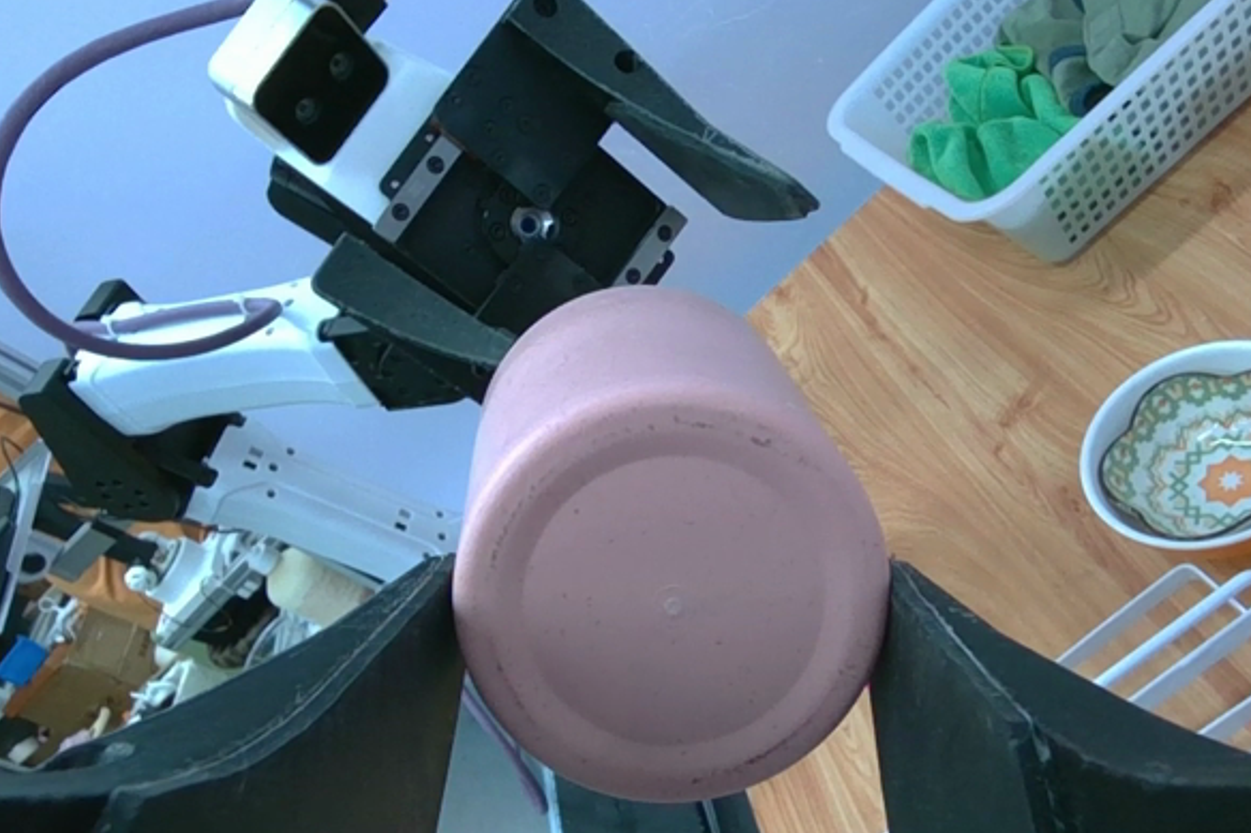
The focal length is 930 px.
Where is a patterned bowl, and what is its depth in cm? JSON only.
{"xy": [1215, 435], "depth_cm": 47.9}
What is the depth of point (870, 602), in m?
0.123
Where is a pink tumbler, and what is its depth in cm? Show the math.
Location: (671, 577)
Edge pixels: (468, 515), (885, 580)
Size in the image = √((885 − 468)² + (580 − 515)²) = 422 px
True size ≈ 5.6 cm
Depth = focal length × true size ÷ size in the image = 930 × 5.6 ÷ 422 = 12.3 cm
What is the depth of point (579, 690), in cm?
12.5
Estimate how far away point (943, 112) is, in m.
0.758
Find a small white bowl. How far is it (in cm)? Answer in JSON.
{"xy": [1228, 356], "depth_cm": 46.0}
